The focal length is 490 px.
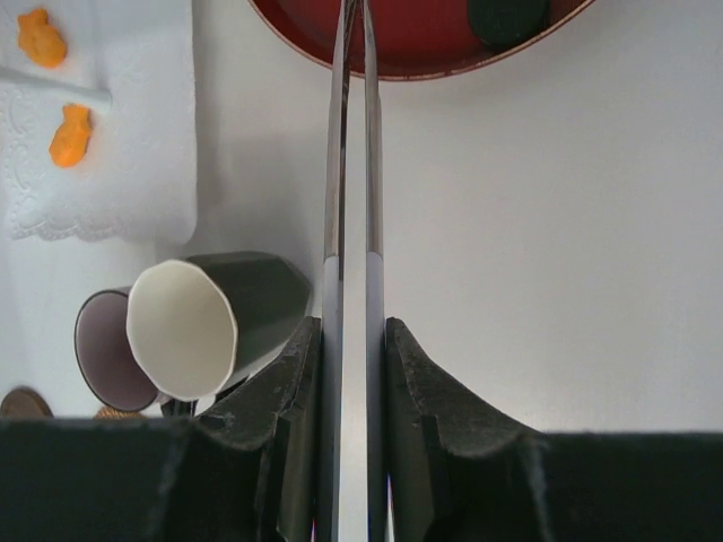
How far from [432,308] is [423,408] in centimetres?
25.7

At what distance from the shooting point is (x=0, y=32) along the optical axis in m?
0.468

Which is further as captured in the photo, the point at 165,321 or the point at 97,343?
the point at 97,343

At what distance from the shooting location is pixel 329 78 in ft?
1.129

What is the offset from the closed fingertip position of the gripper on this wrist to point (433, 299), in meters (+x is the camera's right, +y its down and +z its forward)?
(0.051, 0.003, 0.185)

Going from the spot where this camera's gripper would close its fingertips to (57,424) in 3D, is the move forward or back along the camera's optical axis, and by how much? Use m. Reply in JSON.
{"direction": "back", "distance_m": 0.115}

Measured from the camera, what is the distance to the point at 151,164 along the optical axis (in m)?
0.412

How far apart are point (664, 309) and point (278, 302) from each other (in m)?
0.231

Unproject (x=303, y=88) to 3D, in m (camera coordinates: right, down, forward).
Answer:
(-0.043, -0.133, 0.354)

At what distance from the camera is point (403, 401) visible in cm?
8.2

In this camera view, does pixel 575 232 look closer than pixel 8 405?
Yes

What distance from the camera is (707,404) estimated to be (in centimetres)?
27.6

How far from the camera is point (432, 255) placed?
0.331 metres

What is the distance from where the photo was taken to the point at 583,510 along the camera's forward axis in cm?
3.1

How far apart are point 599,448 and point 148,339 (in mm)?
305

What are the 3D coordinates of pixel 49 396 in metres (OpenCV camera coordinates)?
(-0.333, 0.134, 0.514)

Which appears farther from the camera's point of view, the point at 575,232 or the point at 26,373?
the point at 26,373

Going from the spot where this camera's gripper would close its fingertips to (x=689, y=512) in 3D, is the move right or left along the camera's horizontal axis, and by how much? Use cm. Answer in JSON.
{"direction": "right", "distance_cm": 2.3}

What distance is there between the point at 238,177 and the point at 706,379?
342 mm

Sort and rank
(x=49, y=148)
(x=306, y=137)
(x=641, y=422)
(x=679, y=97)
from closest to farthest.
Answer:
(x=679, y=97), (x=641, y=422), (x=306, y=137), (x=49, y=148)

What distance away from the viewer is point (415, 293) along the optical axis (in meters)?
0.339

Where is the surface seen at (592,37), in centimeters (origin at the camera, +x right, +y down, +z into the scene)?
(13.3, -13.4, 27.8)

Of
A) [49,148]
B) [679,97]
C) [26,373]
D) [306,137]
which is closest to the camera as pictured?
[679,97]

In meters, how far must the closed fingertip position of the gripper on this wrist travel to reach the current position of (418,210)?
0.195

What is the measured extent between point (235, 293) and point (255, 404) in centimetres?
19.9

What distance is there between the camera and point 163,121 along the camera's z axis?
405mm

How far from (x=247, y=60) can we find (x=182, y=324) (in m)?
0.207
